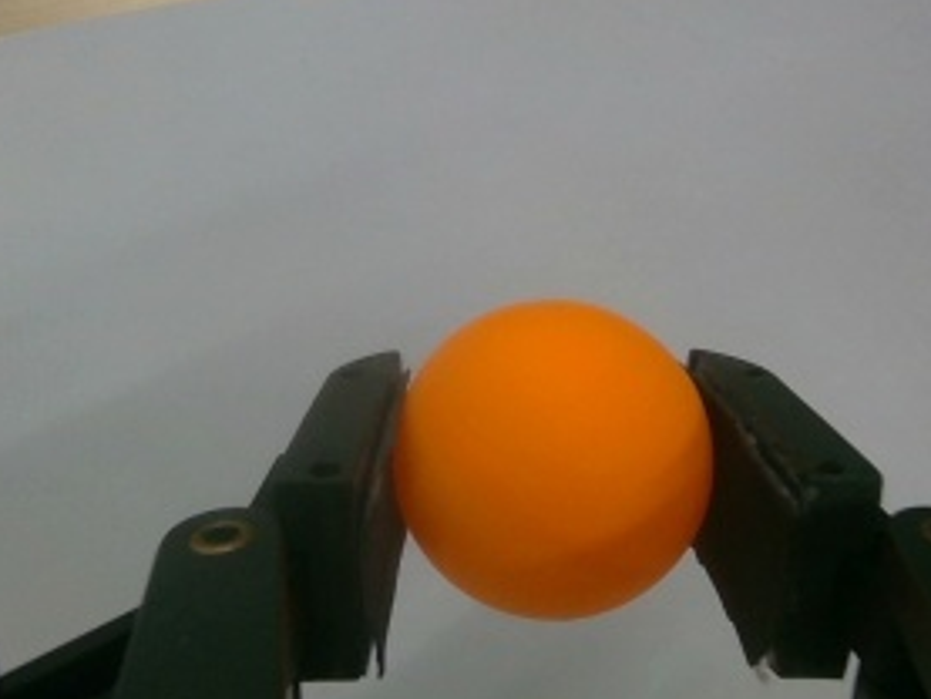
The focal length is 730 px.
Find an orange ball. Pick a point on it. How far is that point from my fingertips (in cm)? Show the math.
Where the fingertips would meet: at (536, 415), depth ≈ 11.4 cm
Orange ball: at (556, 431), depth ≈ 6.8 cm
Forward = object depth - fingertip depth = 6.8 - 11.4 = -4.6 cm
Right of the fingertips ≈ -0.2 cm
Down from the fingertips ≈ -0.1 cm
Straight-line distance = √(forward² + right² + down²) = √((-4.6)² + (-0.2)² + (-0.1)²) = 4.6 cm
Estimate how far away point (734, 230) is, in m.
0.275
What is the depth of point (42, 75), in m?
0.248
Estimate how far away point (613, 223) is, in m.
0.265
